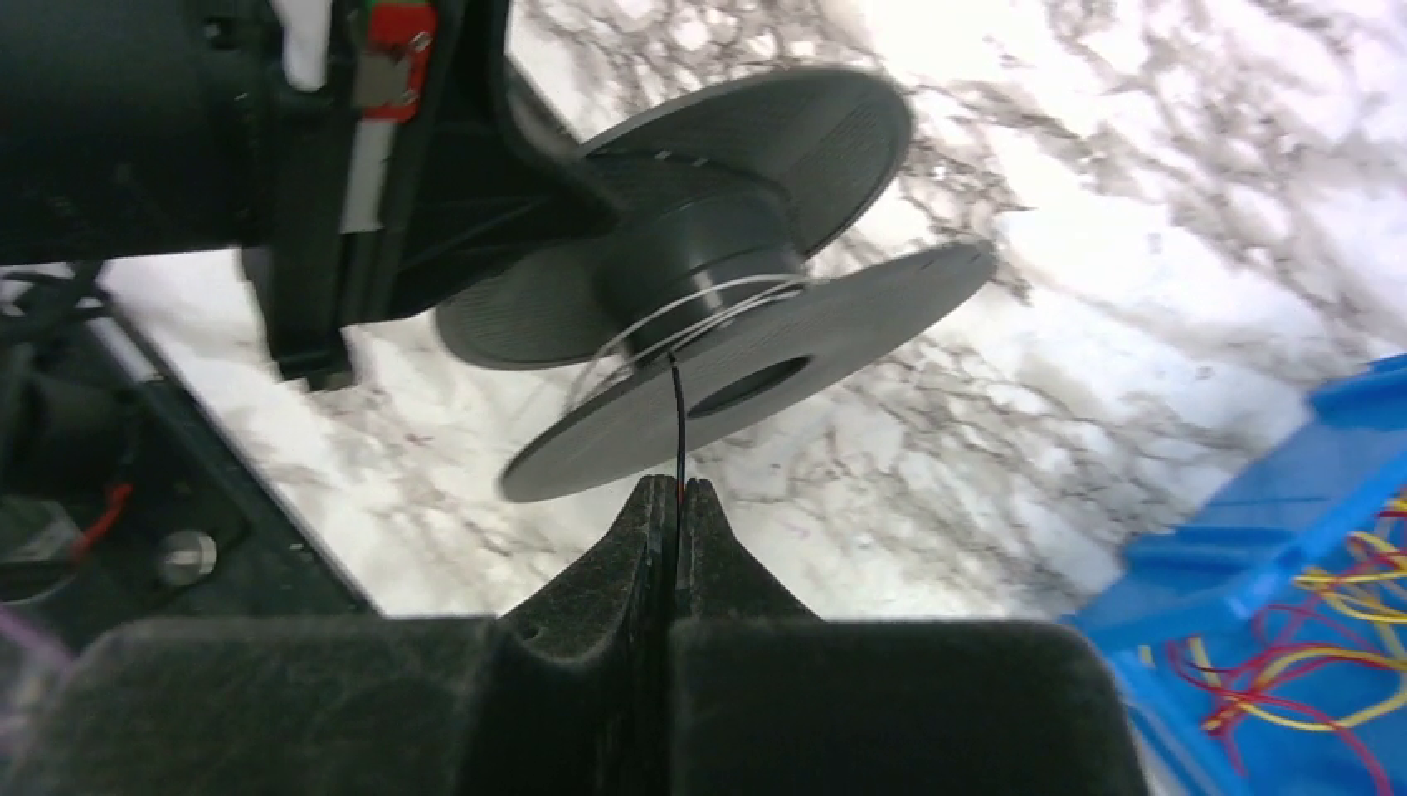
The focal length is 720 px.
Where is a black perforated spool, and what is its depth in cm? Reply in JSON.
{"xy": [788, 136], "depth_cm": 22.1}
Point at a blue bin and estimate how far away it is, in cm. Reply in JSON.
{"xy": [1218, 567], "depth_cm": 29.6}
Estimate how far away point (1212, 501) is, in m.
0.378
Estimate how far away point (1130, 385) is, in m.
0.397
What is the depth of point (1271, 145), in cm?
41.8
